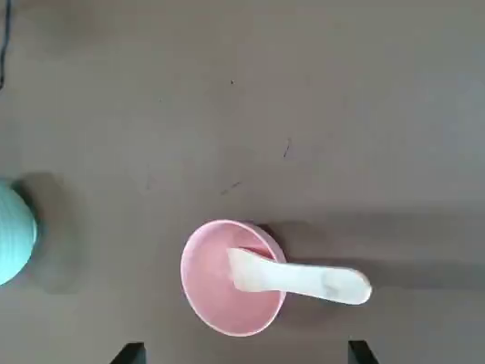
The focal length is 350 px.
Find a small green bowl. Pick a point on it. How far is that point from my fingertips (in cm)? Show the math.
Where the fingertips would meet: at (249, 344), depth ≈ 15.6 cm
Small green bowl: at (5, 221), depth ≈ 50.1 cm
Forward = object depth - fingertip depth = 50.1 - 15.6 = 34.5 cm
Right of the fingertips ≈ -36.8 cm
Down from the fingertips ≈ -5.4 cm
Straight-line distance = √(forward² + right² + down²) = √(34.5² + (-36.8)² + (-5.4)²) = 50.7 cm
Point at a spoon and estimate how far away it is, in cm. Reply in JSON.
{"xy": [256, 273], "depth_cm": 35.6}
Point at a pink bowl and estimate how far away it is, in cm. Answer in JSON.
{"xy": [234, 312], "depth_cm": 38.0}
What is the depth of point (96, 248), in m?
0.523
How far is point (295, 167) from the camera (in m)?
0.366
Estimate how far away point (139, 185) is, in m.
0.467
